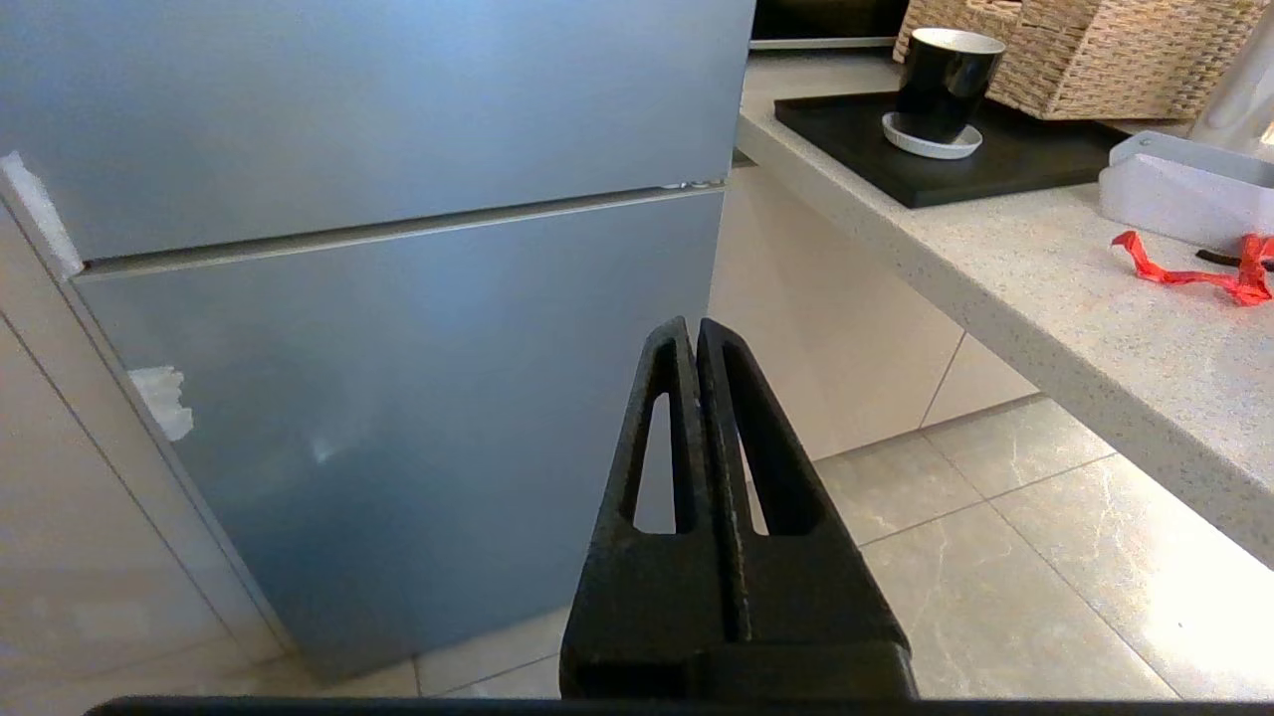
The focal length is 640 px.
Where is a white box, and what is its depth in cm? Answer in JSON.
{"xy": [1174, 188], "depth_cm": 52.3}
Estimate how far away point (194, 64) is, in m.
0.424
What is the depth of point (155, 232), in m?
0.477
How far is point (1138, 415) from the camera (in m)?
0.374
